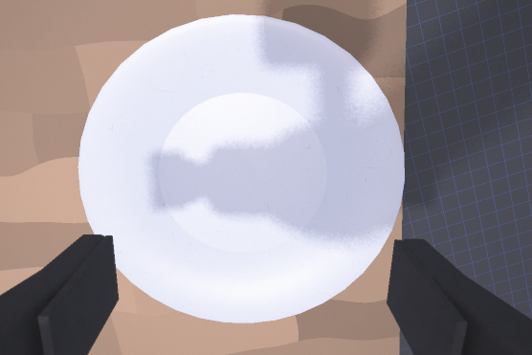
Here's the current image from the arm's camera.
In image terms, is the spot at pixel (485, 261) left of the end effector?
No
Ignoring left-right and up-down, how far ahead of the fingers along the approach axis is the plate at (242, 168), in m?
About 0.071 m
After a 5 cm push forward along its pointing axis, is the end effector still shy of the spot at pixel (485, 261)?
Yes
